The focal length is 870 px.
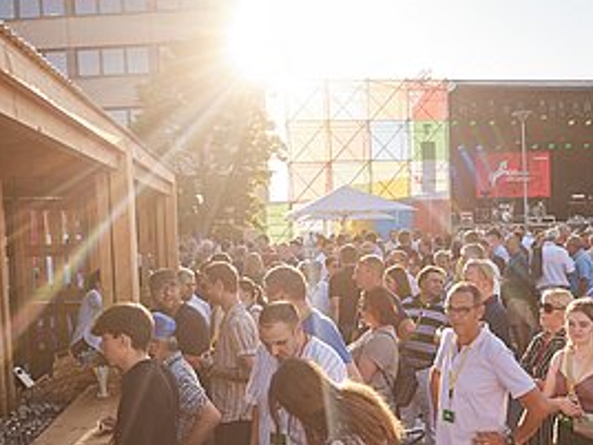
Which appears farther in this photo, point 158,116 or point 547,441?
point 158,116

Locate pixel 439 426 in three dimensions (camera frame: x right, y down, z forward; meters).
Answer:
(0.77, 1.10, 4.56)

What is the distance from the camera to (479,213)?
35.0 m

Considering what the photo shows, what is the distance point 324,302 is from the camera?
35.5 feet

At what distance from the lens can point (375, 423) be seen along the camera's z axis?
306 centimetres

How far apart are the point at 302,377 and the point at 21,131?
2.60 meters

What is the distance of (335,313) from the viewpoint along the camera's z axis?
34.0ft

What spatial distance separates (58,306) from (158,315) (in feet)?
16.4

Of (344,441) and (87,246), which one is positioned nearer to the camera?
(344,441)

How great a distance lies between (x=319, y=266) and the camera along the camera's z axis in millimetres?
13472

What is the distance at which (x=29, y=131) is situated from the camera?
4.69 m

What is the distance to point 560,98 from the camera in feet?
113

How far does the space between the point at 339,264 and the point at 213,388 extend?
5648 mm

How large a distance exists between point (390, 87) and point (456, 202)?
5.94m

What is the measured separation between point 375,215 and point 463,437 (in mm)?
14464

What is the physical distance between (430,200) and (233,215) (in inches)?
302

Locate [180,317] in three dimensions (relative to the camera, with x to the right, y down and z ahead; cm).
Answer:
(-88, 73, 669)

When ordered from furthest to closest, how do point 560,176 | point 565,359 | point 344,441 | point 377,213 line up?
point 560,176 > point 377,213 > point 565,359 > point 344,441

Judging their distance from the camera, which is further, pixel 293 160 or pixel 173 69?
pixel 293 160

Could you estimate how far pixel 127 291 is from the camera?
288 inches

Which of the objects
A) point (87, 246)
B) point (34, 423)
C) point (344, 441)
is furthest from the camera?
point (87, 246)

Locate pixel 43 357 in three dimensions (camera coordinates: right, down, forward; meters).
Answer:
(-2.98, 1.61, 10.48)

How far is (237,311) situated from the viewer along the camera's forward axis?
595 centimetres
